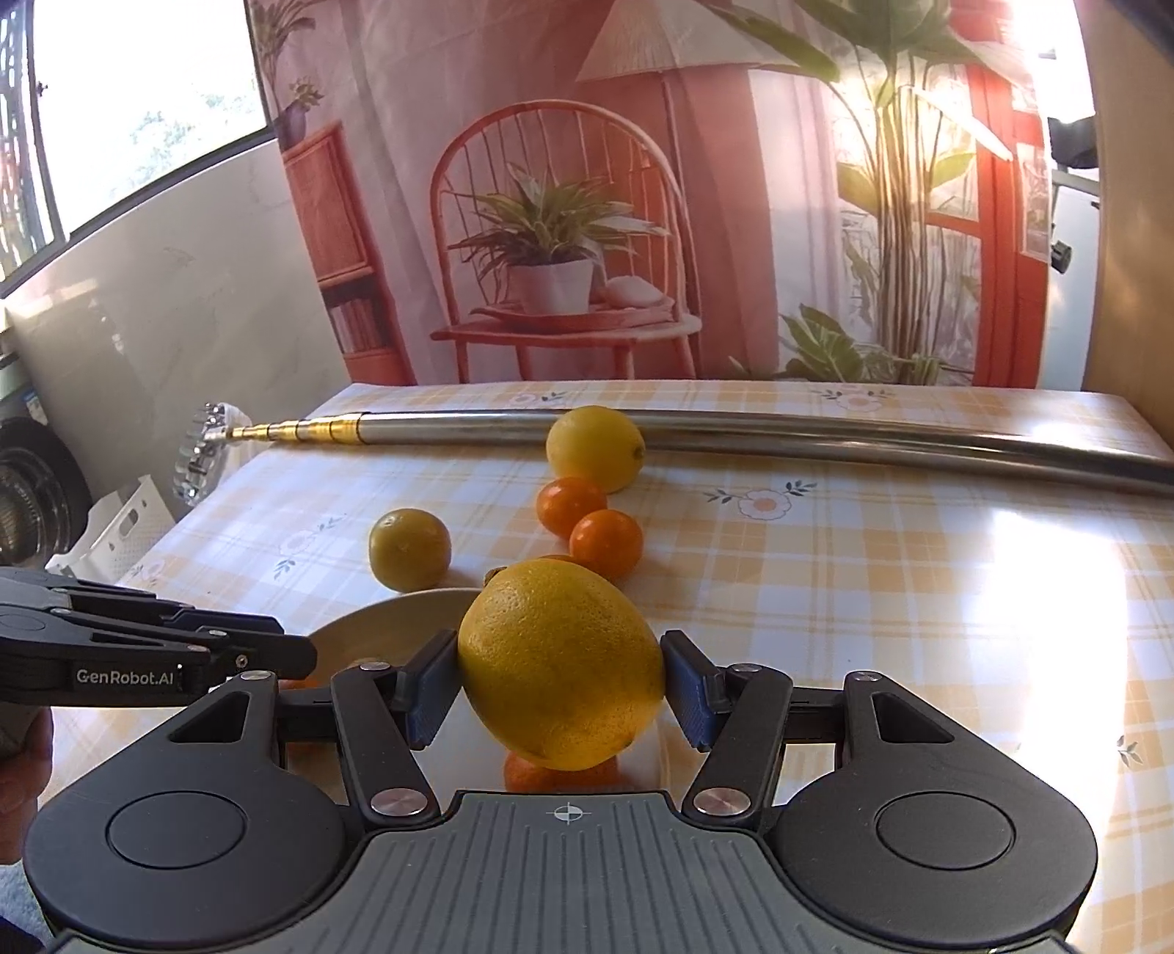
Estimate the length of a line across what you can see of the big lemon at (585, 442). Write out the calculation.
Physical size: about 5.9 cm
Opposite edges: (550, 431), (643, 462)
Size in pixels = sqrt((643 - 550)^2 + (462 - 431)^2) = 98 px
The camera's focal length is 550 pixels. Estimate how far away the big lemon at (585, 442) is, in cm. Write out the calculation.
Depth = focal length * physical size / size in pixels = 550 * 5.9 / 98 = 33.1 cm
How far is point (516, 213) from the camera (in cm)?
72.2
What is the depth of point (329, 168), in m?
0.78
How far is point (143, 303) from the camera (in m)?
1.00
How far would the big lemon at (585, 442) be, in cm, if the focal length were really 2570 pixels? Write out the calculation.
Depth = focal length * physical size / size in pixels = 2570 * 5.9 / 98 = 154.7 cm
